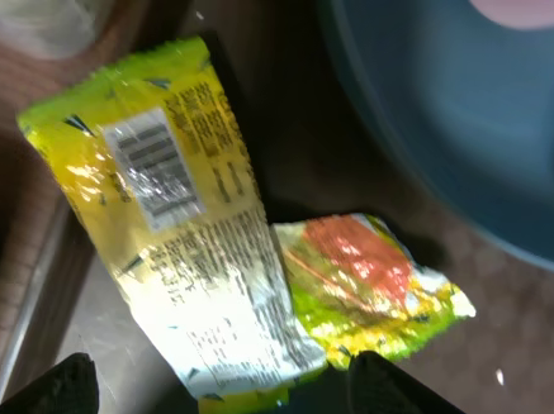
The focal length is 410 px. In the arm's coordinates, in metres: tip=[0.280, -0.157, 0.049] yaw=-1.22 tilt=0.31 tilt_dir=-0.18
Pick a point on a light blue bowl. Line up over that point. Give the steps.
Light blue bowl: pixel (486, 99)
Going straight down, the gripper lands at: (199, 315)
Error right in the image ≈ 0.103 m
Error up in the image ≈ 0.070 m
Image right, in the arm's axes = (cos(yaw), sin(yaw)) = (cos(-1.22), sin(-1.22)) = (0.344, -0.939)
Image up, in the arm's axes = (-sin(yaw), cos(yaw)) = (0.939, 0.344)
Move = error right × image right + error up × image up = 0.103 × (0.344, -0.939) + 0.070 × (0.939, 0.344) = (0.101, -0.073) m
Goal = tip + move = (0.280, -0.157) + (0.101, -0.073) = (0.381, -0.230) m
Length of the move = √(0.101² + (-0.073)²) = 0.125 m
Lined up already (within 0.02 m)? 0.125 ≥ 0.02, so no
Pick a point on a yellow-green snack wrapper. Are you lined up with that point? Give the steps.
Yellow-green snack wrapper: pixel (136, 138)
Going straight down, the gripper lands at: (199, 315)
Error right in the image ≈ -0.018 m
Error up in the image ≈ 0.053 m
Image right, in the arm's axes = (cos(yaw), sin(yaw)) = (cos(-1.22), sin(-1.22)) = (0.344, -0.939)
Image up, in the arm's axes = (-sin(yaw), cos(yaw)) = (0.939, 0.344)
Move = error right × image right + error up × image up = -0.018 × (0.344, -0.939) + 0.053 × (0.939, 0.344) = (0.044, 0.035) m
Goal = tip + move = (0.280, -0.157) + (0.044, 0.035) = (0.324, -0.122) m
Length of the move = √(0.044² + 0.035²) = 0.056 m
Lined up (within 0.02 m)? 0.056 ≥ 0.02, so no
